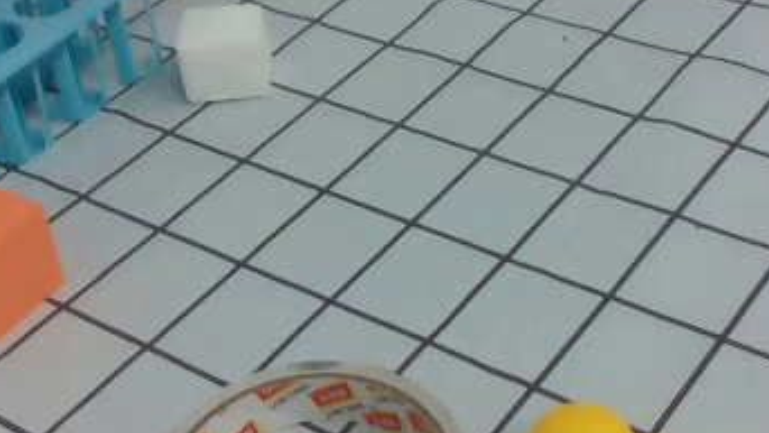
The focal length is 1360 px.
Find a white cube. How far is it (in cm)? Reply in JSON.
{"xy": [225, 41], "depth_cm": 56.2}
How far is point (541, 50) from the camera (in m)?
0.590
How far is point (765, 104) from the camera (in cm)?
54.0
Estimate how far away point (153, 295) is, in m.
0.480
